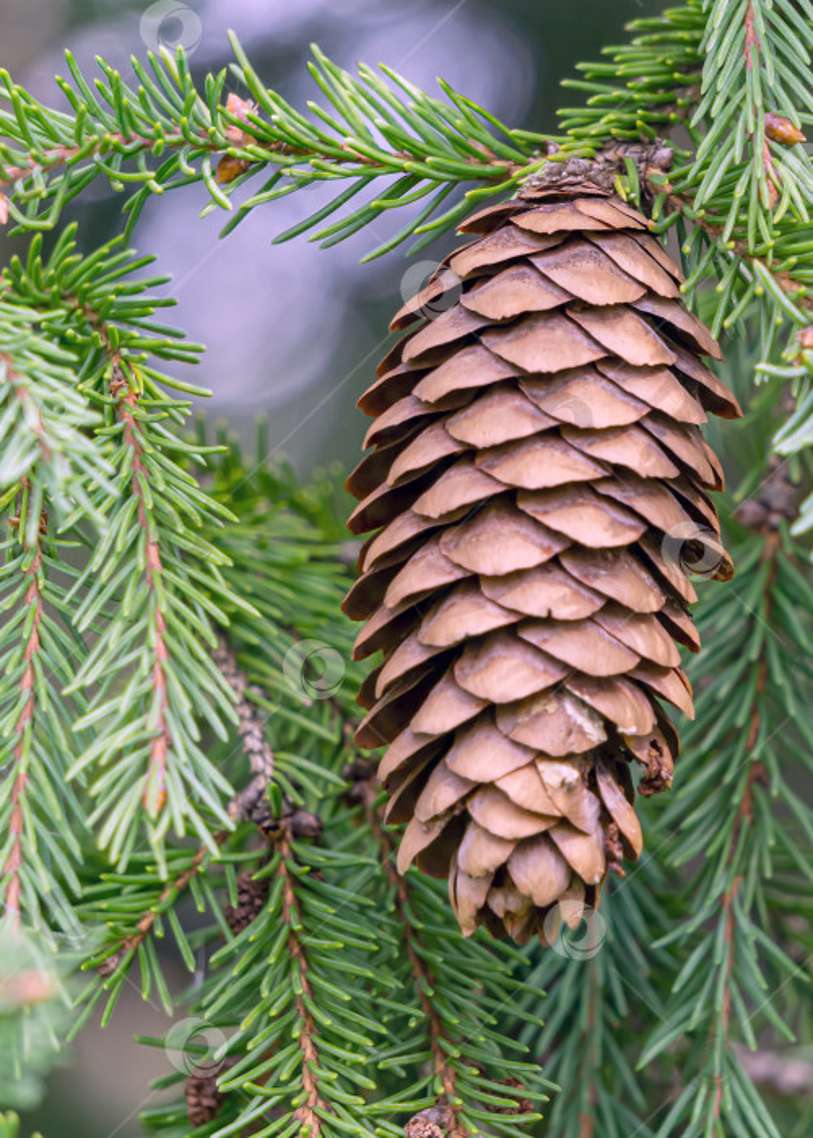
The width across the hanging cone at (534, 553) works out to 53 millimetres.
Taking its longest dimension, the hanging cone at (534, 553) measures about 103 millimetres.
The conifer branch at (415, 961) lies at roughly 235 millimetres from the camera.
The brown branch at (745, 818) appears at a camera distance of 262 millimetres.
